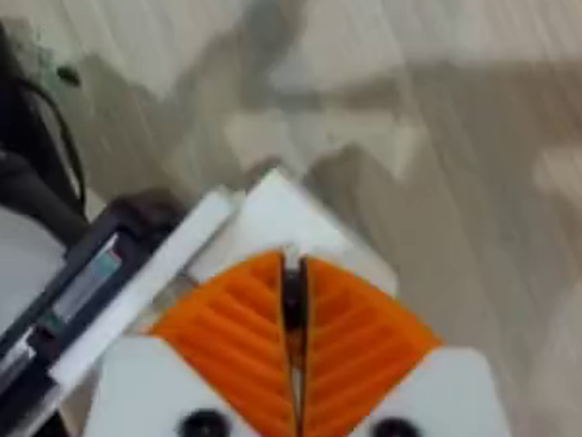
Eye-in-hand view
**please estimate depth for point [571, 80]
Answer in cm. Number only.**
34.3

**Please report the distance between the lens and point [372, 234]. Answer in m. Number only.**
0.373

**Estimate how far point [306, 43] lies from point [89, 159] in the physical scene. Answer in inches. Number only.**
5.4

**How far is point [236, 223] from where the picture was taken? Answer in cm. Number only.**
20.2

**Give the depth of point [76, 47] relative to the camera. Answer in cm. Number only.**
38.7

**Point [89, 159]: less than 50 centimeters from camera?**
yes

